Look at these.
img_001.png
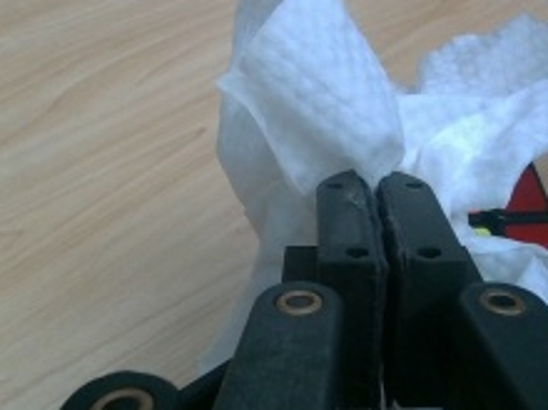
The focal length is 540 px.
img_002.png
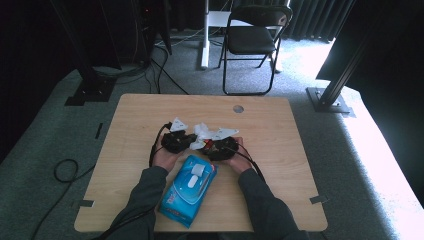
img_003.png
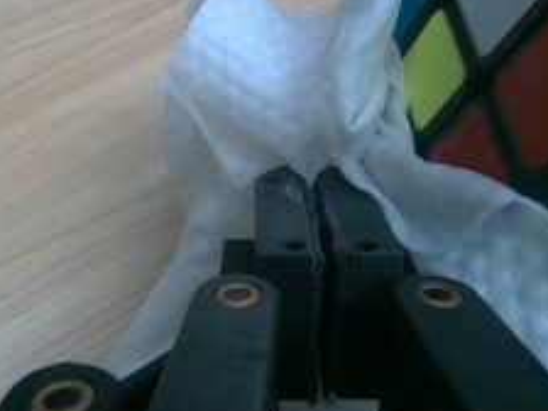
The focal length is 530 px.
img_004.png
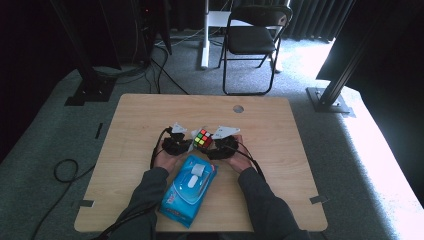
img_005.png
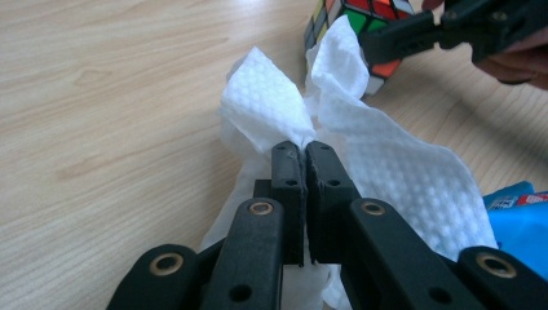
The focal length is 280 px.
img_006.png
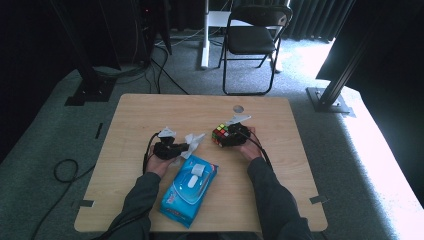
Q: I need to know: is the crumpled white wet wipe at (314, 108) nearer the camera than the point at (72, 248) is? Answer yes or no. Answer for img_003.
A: Yes.
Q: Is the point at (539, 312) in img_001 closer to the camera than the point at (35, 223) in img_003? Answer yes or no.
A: Yes.
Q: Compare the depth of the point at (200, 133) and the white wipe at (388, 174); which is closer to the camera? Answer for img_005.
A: The white wipe at (388, 174).
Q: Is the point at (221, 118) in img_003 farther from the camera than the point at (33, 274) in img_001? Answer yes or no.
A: No.
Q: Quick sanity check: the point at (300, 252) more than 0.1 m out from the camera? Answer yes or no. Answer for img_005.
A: No.
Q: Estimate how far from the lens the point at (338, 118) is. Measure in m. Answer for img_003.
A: Approx. 0.102 m.
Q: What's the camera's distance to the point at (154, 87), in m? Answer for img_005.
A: Approx. 0.175 m.
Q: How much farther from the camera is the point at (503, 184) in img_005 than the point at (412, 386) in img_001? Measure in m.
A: 0.132 m.
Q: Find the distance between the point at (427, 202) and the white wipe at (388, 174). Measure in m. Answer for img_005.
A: Approx. 0.015 m.
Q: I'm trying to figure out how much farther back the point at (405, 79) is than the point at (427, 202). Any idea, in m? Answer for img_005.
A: Approx. 0.165 m.
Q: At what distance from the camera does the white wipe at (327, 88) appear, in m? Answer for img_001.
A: Approx. 0.106 m.
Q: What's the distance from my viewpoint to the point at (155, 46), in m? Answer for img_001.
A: Approx. 0.299 m.
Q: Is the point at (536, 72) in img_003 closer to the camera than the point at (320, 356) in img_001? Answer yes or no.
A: No.
